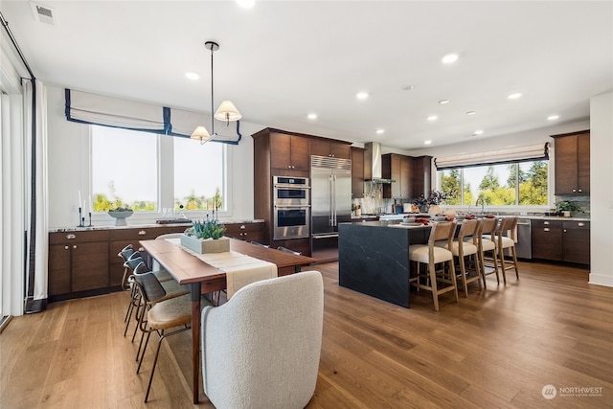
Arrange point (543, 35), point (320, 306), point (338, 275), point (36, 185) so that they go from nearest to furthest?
1. point (320, 306)
2. point (543, 35)
3. point (36, 185)
4. point (338, 275)

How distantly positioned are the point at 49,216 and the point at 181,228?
1.54 m

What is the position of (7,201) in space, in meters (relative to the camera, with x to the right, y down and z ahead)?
(-3.03, -0.03, 2.83)

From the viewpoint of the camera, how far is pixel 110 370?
6.30 ft

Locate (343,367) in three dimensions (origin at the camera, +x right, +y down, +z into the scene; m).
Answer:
(0.26, 1.13, 1.94)

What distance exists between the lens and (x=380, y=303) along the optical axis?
3182 mm

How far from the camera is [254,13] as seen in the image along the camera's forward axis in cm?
215

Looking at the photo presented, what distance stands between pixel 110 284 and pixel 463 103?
5.41 metres

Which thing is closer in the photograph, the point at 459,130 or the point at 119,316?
the point at 119,316

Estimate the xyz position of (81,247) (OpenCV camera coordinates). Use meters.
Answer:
(-2.69, 0.52, 3.35)

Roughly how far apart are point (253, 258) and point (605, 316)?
346 cm

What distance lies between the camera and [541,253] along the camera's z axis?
510cm

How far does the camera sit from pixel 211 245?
7.04 ft

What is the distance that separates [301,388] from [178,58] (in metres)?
3.04

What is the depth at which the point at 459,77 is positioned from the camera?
10.6 feet

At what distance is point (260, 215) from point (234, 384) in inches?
148

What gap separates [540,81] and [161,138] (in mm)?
5163

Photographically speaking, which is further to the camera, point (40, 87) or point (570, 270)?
point (570, 270)

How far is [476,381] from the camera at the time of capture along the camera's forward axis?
176 centimetres

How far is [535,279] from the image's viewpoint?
4090 mm

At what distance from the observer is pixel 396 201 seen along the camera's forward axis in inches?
297

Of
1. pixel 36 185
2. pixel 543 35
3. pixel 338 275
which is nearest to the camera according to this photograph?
pixel 543 35

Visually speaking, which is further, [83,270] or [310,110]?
[310,110]
